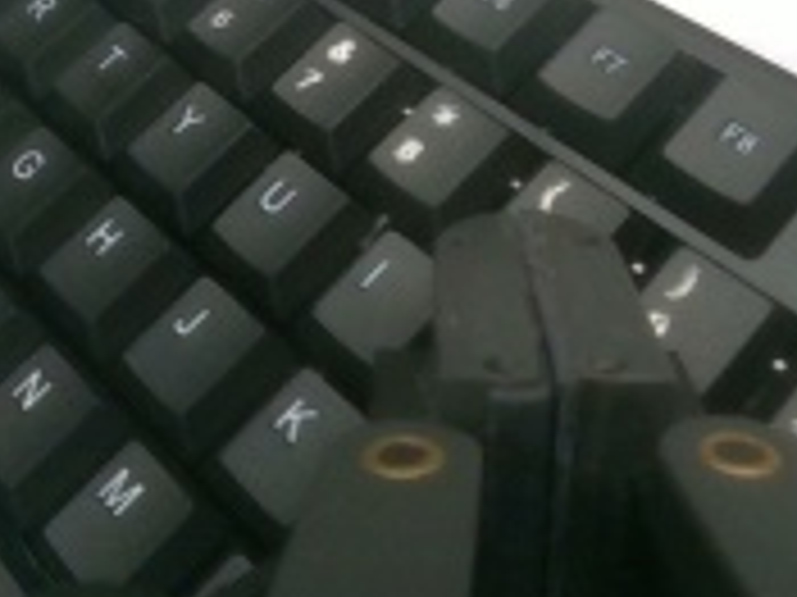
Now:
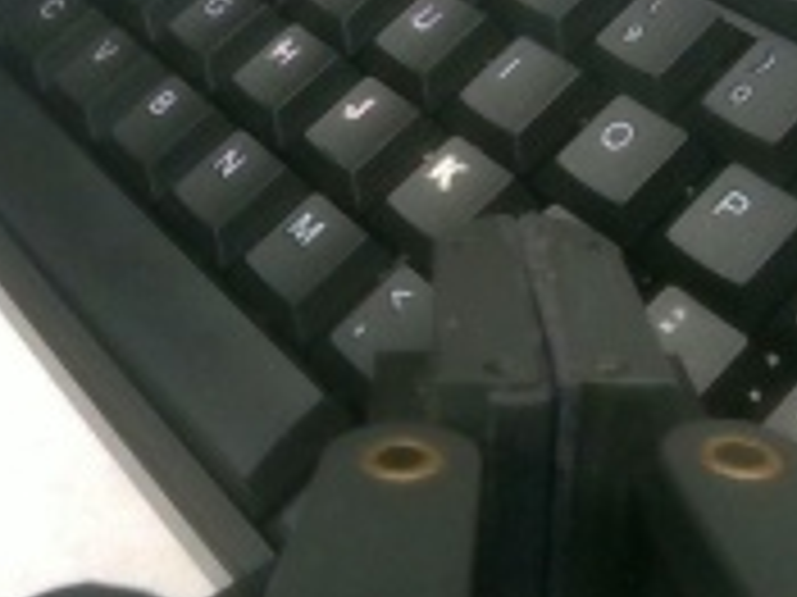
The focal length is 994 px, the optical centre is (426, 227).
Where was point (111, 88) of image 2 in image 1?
out of view
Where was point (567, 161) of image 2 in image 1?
hidden
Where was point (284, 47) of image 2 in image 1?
[104, 230]
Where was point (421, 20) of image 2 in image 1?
[270, 200]
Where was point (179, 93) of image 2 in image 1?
out of view
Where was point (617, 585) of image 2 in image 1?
on the gripper
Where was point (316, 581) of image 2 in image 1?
on the gripper
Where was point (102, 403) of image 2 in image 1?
out of view
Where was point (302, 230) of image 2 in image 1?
[115, 494]
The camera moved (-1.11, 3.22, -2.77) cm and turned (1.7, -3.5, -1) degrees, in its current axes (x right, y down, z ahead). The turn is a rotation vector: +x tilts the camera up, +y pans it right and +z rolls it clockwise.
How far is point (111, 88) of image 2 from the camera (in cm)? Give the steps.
Same point in image 1: out of view, so can't triangulate
Depth by eye ≈ 16.4 cm
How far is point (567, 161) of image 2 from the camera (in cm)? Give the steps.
Same point in image 1: hidden, so can't triangulate
Depth by eye ≈ 13.3 cm
